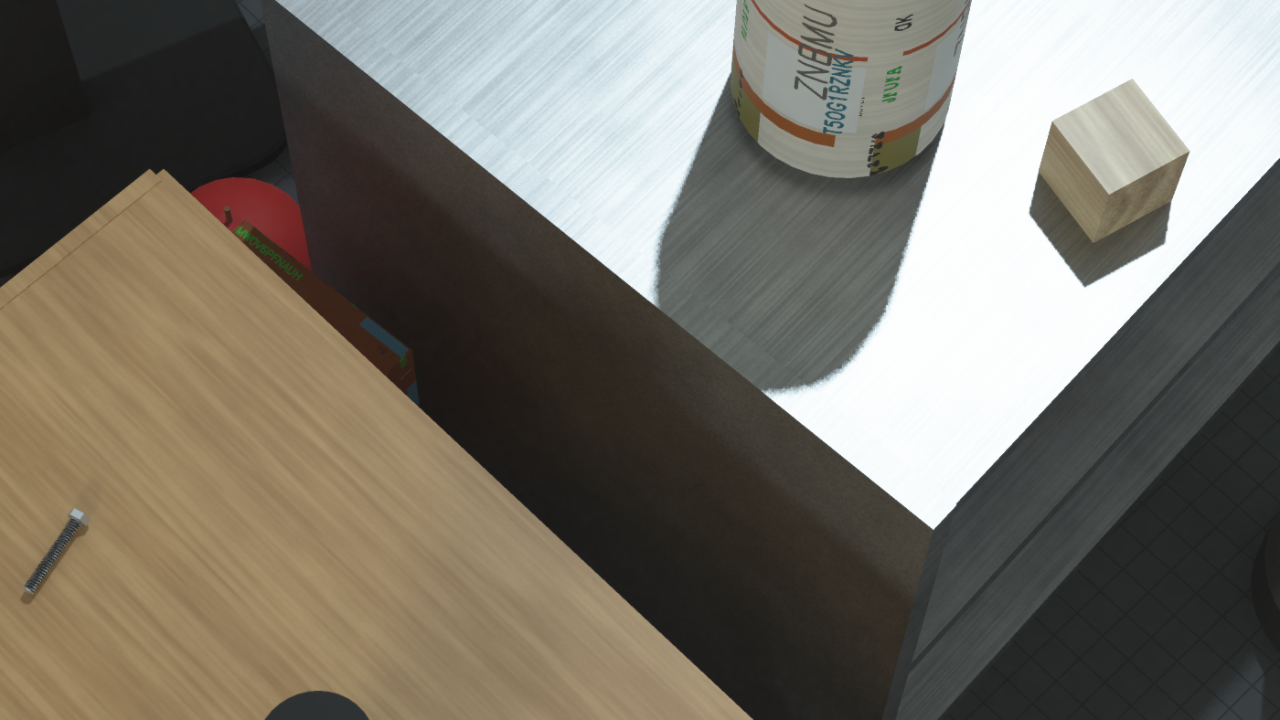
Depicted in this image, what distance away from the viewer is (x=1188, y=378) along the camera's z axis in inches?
47.58

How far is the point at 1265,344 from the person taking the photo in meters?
1.22

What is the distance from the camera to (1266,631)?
116.2 cm

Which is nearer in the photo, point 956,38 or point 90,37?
point 956,38

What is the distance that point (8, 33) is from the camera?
46.55 inches

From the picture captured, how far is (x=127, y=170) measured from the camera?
1.25 meters

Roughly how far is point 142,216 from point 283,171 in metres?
0.33

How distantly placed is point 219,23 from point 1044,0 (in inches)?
18.37

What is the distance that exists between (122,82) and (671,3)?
400 millimetres

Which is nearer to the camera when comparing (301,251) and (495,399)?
(495,399)

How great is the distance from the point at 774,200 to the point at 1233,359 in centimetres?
36.6

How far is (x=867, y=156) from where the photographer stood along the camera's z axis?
0.91 meters

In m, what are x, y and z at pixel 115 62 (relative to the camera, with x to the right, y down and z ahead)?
(-0.237, -0.135, 1.274)

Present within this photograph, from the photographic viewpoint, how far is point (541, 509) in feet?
3.73

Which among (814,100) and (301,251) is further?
(301,251)

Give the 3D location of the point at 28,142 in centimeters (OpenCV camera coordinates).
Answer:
(-27.3, -9.7, 125.5)

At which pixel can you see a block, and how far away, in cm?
(1113, 160), 89.1 cm

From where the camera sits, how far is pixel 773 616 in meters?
1.03
